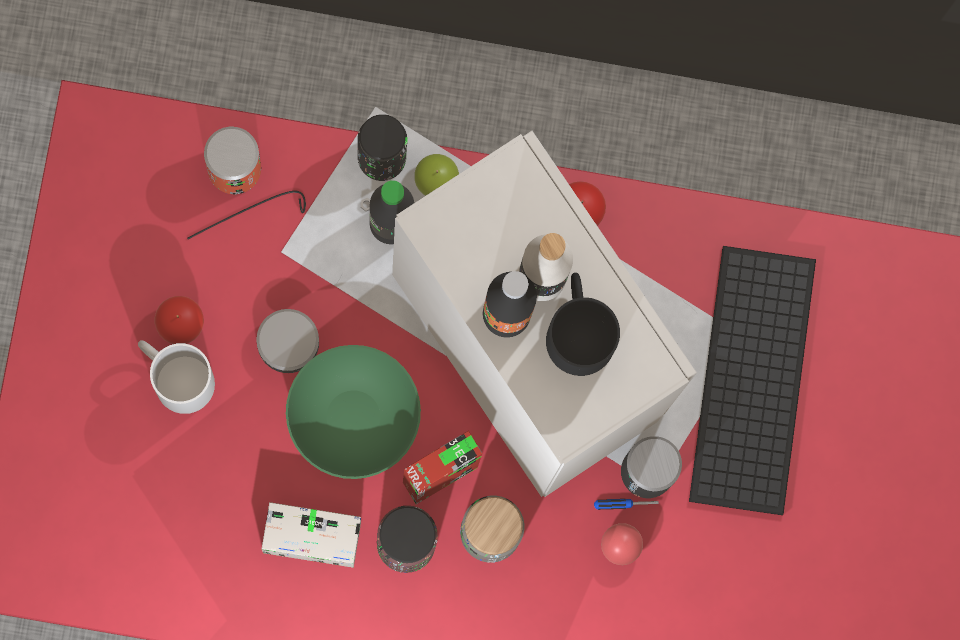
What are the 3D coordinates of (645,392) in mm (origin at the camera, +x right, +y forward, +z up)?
(205, 3936, -90)

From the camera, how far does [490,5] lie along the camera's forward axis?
5025 mm

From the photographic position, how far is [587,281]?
3.954m

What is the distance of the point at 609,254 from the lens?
396.0cm

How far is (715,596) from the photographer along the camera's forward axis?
14.232 feet

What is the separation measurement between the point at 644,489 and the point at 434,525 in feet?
0.943

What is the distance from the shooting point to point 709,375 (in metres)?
4.369

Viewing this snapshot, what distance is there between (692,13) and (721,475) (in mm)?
857

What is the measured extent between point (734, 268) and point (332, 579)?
0.699 m

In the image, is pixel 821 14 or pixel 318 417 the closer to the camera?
pixel 318 417

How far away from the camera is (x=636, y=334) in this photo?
155.38 inches

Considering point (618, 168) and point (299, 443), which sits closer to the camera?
point (299, 443)

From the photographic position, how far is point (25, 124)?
522.0cm

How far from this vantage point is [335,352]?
4.311 meters

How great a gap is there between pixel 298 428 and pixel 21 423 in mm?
380

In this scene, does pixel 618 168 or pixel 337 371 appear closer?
pixel 337 371

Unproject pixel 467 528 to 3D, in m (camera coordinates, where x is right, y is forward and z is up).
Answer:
(-0.017, 4.227, -0.277)

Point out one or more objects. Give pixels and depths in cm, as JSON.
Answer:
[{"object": "bottle", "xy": [509, 304], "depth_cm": 376.9}, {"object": "box", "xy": [311, 534], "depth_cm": 425.4}]
